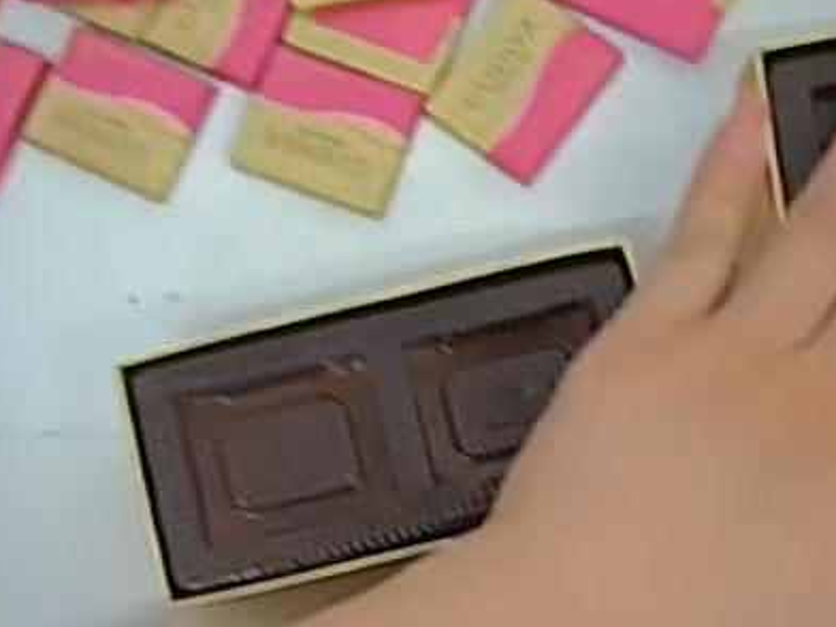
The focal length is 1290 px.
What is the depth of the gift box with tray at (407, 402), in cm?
28.6
